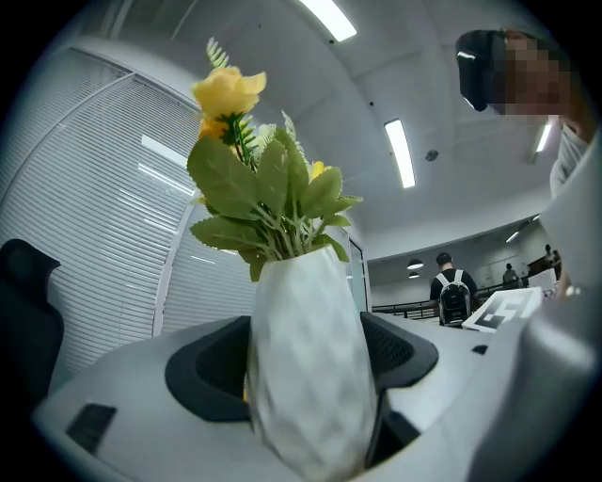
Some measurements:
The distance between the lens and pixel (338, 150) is 2.21 m.
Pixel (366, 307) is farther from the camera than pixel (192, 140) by 1.90 m.
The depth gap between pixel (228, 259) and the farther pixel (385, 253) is 2.10 m.
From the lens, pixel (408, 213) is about 2.80 m away.
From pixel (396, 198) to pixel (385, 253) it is 1.35 m.
